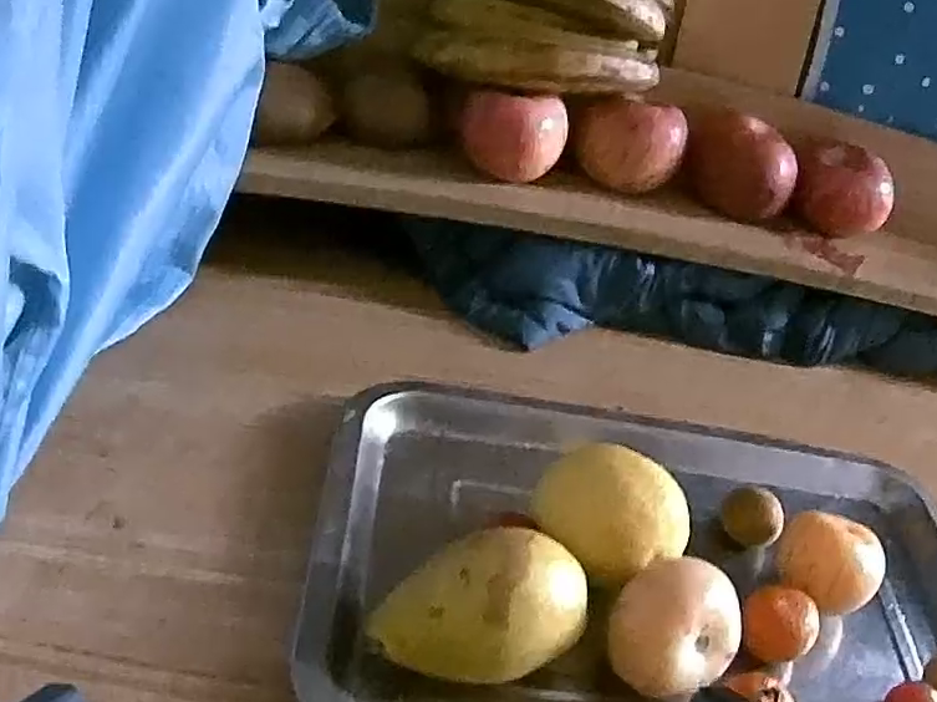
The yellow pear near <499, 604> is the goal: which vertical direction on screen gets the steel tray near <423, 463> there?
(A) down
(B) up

(A)

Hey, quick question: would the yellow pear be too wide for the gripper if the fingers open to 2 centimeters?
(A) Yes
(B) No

(A)

